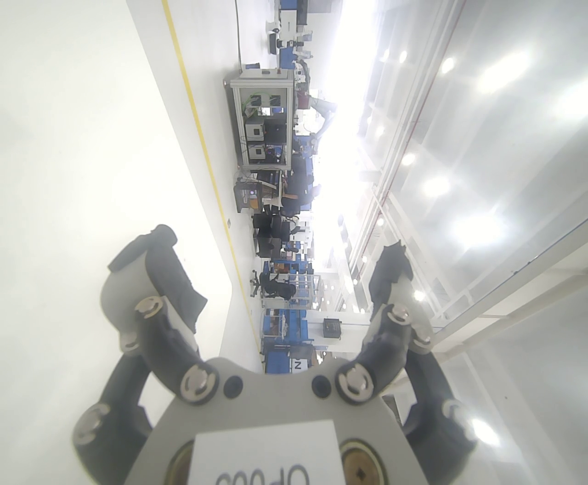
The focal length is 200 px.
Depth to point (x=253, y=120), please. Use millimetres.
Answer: ~3016 mm
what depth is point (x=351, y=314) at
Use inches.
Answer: ~273 in
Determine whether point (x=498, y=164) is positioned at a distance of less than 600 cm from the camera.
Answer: Yes
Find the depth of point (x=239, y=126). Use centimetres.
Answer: ~291 cm
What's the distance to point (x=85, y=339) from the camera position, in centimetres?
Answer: ~27 cm
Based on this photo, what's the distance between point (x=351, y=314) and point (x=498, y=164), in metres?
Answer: ~5.29 m
